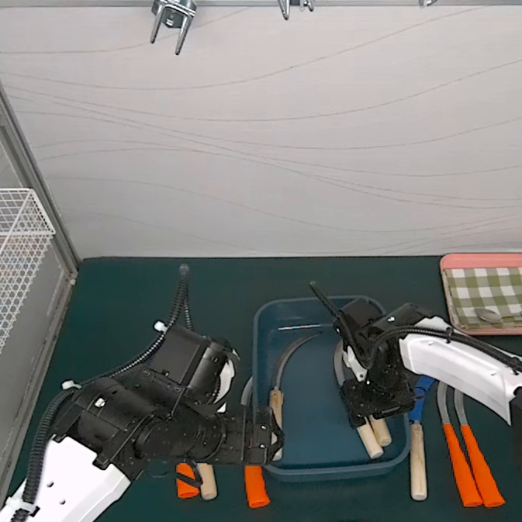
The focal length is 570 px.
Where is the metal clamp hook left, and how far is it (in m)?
(172, 6), 0.812 m
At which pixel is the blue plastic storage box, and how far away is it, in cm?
(296, 354), 107.9 cm
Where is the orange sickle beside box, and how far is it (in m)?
(257, 491), 0.894 m
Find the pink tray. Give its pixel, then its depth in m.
(450, 261), 1.240 m
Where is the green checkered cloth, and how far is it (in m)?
(499, 297), 1.168 m
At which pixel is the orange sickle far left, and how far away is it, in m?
(185, 488), 0.891 m
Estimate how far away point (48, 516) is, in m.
0.432
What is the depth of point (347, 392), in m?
0.871
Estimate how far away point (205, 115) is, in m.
0.993
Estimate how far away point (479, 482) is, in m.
0.909
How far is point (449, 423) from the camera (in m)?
0.985
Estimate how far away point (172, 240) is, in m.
1.216
